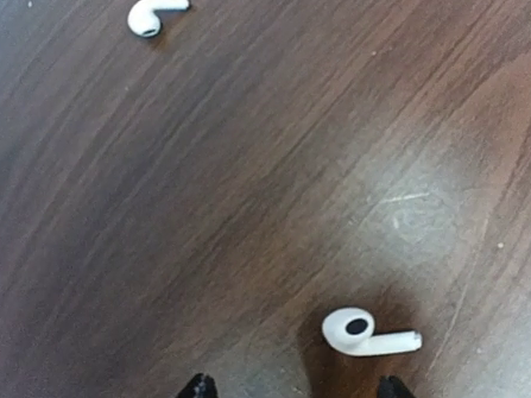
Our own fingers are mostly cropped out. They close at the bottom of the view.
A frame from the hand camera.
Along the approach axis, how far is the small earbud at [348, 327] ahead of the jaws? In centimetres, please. 3.5
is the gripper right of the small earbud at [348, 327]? nope
